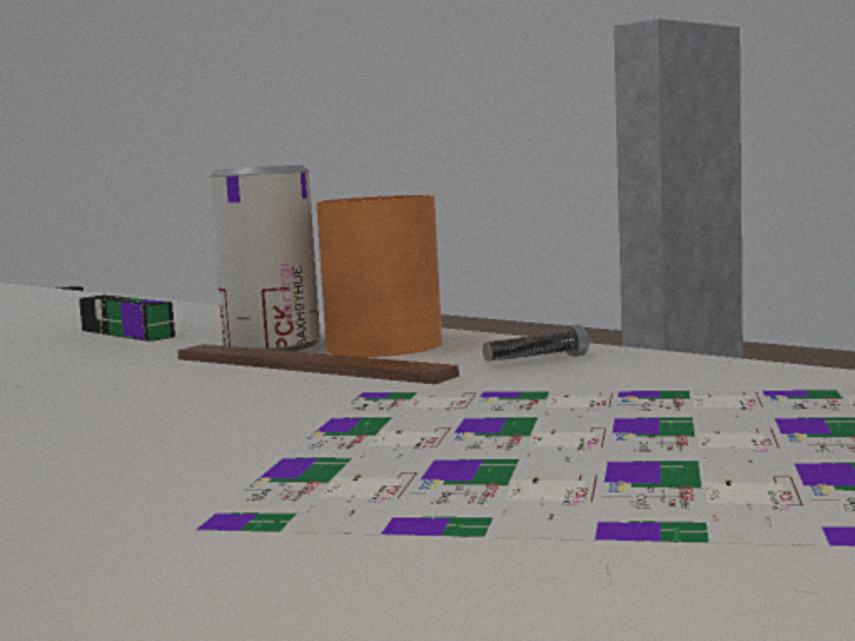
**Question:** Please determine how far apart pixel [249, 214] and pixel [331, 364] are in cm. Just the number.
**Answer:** 12.7

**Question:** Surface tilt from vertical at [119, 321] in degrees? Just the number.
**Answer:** 0

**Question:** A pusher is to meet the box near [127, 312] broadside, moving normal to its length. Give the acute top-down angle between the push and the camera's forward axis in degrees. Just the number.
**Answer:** 45

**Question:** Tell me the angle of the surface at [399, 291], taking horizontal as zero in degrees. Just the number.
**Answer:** 90

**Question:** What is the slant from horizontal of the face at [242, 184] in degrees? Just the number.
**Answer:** 90

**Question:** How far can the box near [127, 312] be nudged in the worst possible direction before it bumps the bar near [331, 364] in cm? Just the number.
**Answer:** 8.3

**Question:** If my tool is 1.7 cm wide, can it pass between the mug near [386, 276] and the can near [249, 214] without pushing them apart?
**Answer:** Nope.

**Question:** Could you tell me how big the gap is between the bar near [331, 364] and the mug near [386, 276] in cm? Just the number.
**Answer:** 2.6

